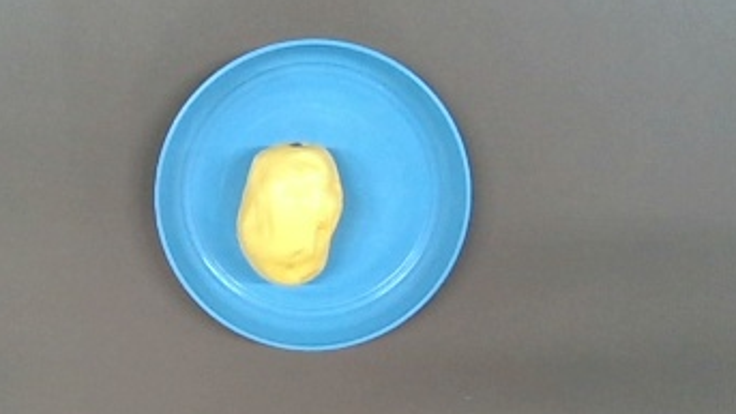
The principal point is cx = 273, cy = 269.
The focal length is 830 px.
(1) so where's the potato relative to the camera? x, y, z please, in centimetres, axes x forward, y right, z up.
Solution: (50.5, 1.0, 3.4)
